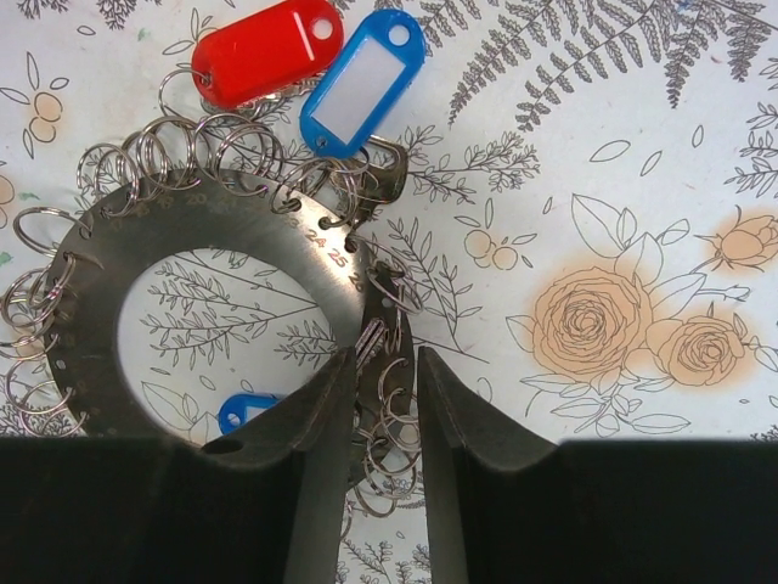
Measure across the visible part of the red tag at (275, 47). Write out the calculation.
True size ≈ 4.9 cm
Opposite edges: (194, 82), (340, 20)
Size in pixels = √((340 - 194)² + (82 - 20)²) = 159 px
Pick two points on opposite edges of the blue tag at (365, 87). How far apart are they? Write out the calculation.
True size ≈ 2.2 cm
Opposite edges: (333, 63), (392, 106)
Size in pixels = √((392 - 333)² + (106 - 63)²) = 73 px
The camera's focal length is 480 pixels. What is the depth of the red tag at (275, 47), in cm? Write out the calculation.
Distance from the camera = focal length × true size / size in pixels = 480 × 4.9 / 159 = 14.8 cm
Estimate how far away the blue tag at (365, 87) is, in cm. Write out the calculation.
Distance from the camera = focal length × true size / size in pixels = 480 × 2.2 / 73 = 14.5 cm
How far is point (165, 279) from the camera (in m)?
0.172
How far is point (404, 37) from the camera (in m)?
0.143
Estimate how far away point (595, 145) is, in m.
0.148
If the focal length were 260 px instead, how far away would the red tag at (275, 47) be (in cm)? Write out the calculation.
Distance from the camera = focal length × true size / size in pixels = 260 × 4.9 / 159 = 8.0 cm
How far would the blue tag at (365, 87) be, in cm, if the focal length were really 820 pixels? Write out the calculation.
Distance from the camera = focal length × true size / size in pixels = 820 × 2.2 / 73 = 24.7 cm
